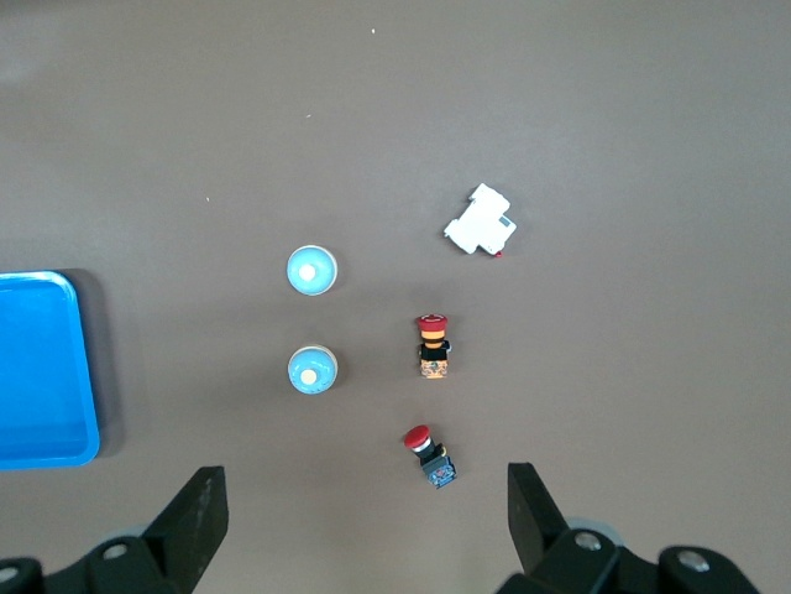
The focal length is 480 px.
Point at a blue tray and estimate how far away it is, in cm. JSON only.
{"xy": [47, 413], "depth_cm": 65.9}
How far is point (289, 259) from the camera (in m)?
0.58
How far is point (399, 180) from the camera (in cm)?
60.2
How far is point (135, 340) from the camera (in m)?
0.64
